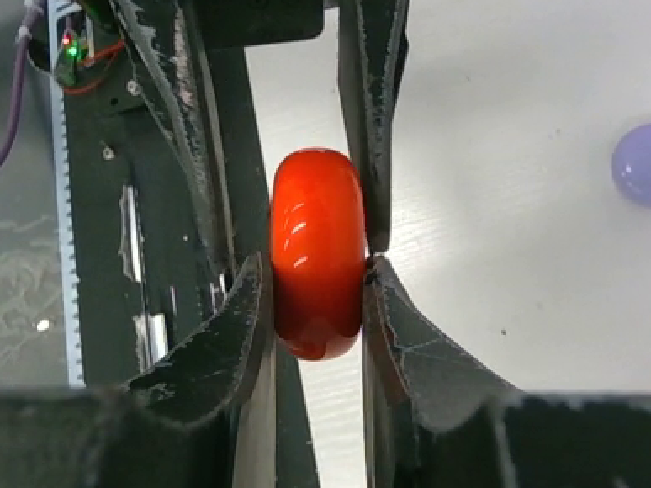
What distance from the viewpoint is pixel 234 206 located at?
45.6 centimetres

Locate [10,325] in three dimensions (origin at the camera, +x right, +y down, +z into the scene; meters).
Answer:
(-0.231, 0.059, 0.488)

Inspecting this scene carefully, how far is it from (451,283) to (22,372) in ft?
1.019

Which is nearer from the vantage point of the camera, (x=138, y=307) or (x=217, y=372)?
(x=217, y=372)

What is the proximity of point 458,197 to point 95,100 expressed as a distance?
11.34 inches

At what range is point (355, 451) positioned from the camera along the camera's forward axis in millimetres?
400

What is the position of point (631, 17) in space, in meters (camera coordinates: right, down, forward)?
(0.189, -0.140, 0.392)

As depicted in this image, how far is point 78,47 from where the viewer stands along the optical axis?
0.513 m

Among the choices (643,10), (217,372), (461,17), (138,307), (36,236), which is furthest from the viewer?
(36,236)

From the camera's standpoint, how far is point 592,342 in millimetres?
368

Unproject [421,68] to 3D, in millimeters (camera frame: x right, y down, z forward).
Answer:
(64, -117, 429)

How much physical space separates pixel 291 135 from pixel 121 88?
0.469ft

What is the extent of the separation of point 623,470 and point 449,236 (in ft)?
1.234

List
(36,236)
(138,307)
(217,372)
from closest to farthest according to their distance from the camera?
(217,372) < (138,307) < (36,236)

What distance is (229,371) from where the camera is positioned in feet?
0.279

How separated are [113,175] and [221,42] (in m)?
0.311

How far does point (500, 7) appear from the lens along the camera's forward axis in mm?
419

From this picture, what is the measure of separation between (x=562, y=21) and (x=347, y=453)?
0.299 metres

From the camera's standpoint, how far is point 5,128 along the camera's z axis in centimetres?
52.8

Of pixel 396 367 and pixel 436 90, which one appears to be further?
pixel 436 90

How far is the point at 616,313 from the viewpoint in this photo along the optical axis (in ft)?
1.203

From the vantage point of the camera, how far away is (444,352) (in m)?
0.092

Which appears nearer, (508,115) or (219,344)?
(219,344)
